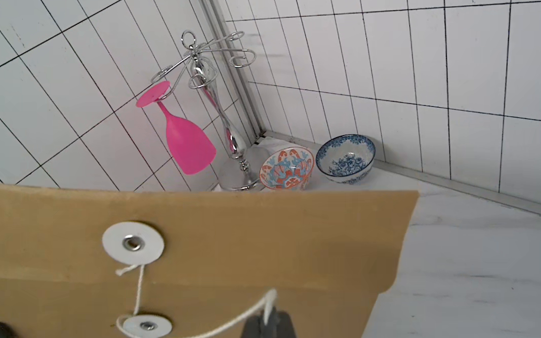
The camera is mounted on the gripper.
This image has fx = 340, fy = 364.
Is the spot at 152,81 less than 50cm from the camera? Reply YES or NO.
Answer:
NO
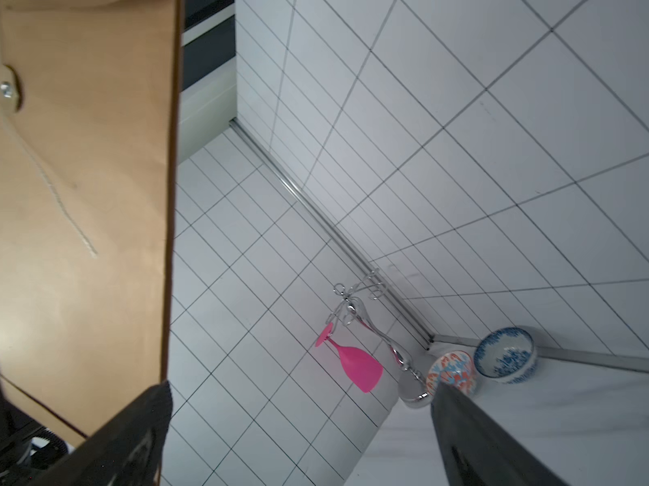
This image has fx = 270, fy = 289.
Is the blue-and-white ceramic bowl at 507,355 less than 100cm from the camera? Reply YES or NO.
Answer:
YES
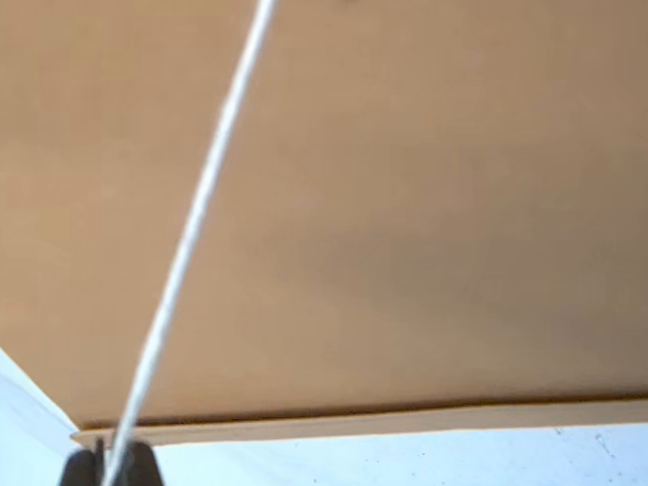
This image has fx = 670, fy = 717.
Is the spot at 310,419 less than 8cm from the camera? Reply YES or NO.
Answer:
NO
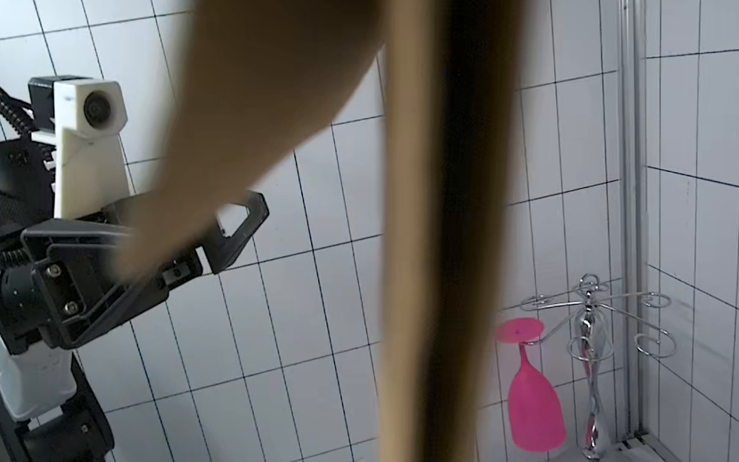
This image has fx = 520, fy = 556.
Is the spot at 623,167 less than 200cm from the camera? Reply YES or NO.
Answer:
YES
